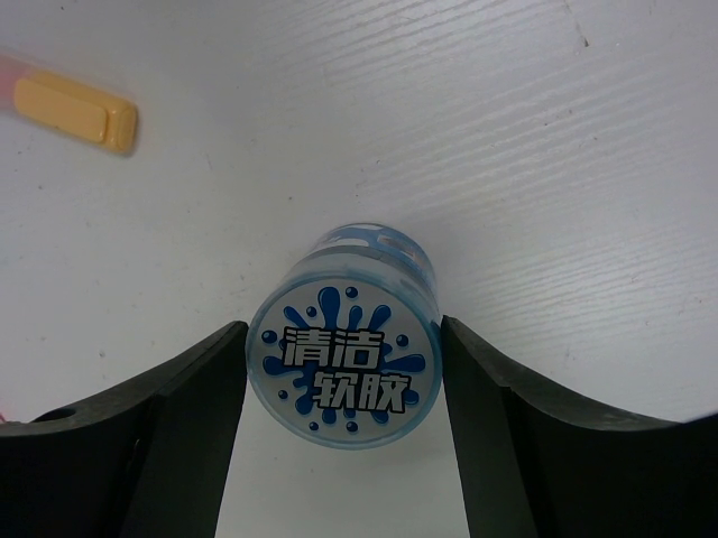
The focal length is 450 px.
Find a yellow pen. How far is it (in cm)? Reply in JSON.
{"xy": [63, 103], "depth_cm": 18.2}
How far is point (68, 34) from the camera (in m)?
0.188
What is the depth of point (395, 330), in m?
0.135
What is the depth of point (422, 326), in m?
0.133
